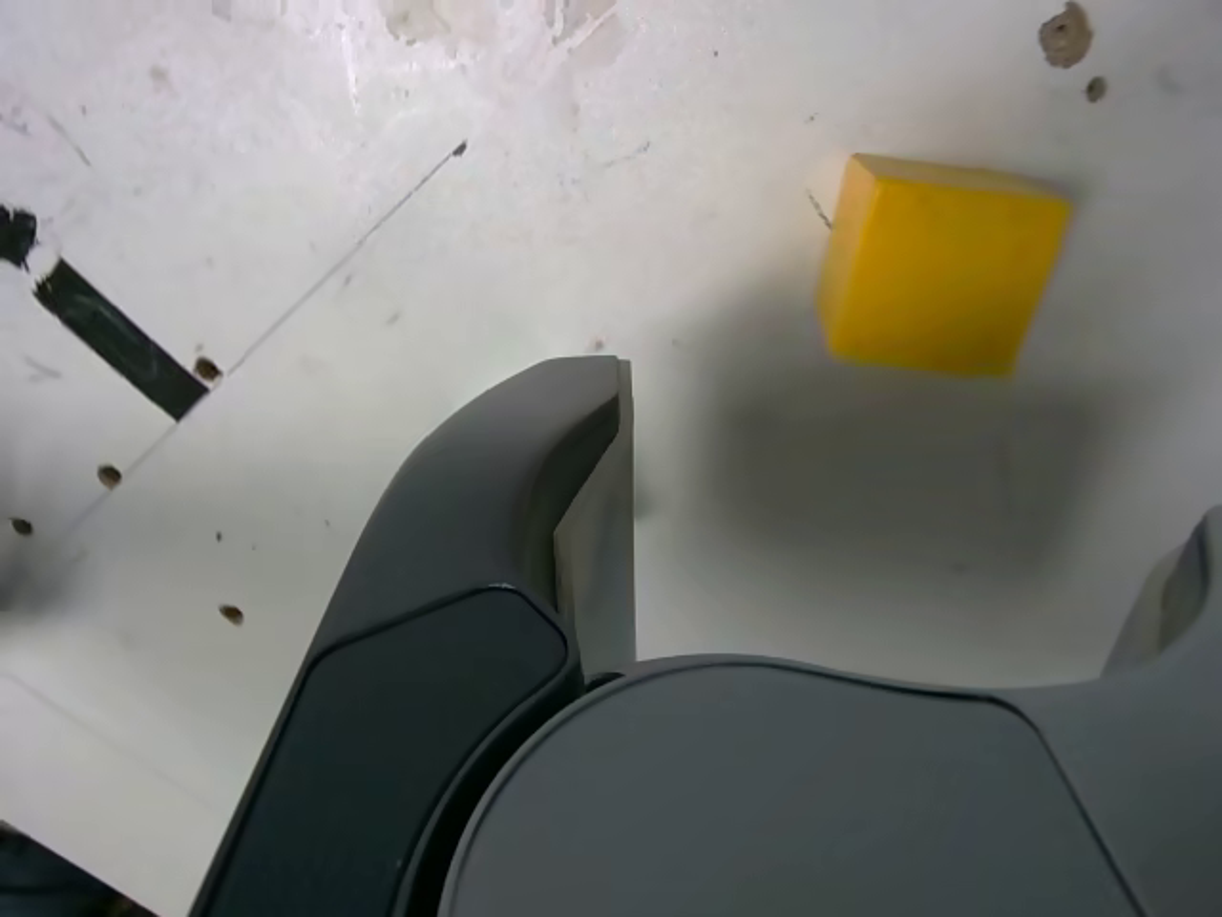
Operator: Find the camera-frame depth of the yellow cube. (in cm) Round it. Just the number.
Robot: 17
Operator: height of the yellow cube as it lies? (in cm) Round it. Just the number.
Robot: 3
